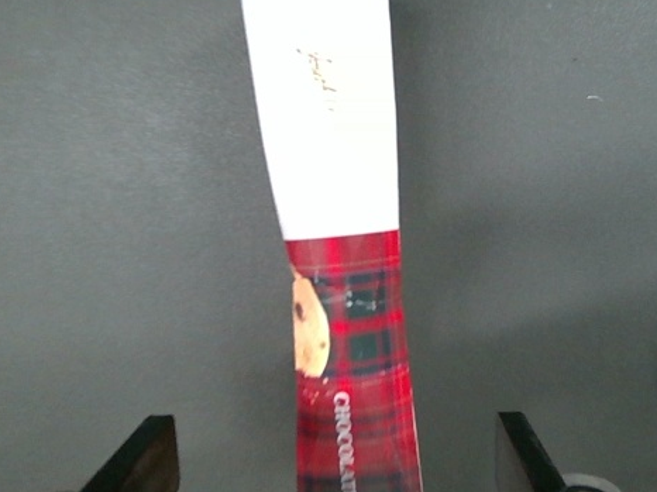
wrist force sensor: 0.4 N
In this wrist-cam shot, should you move up or down to point straight at the red cookie box at x=340, y=260?
up
How far should the hand move laterally to line up with the red cookie box at x=340, y=260? Give it in cm.
0.3 to the right
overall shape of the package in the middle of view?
long, narrow strip
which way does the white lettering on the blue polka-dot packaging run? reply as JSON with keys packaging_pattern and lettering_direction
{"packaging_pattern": "plaid, mostly red, not blue polka-dot", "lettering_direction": "vertical, along the length of the pack"}
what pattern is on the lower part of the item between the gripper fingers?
red and dark tartan plaid
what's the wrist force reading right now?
The wrist force sensor reads 0.4 N.
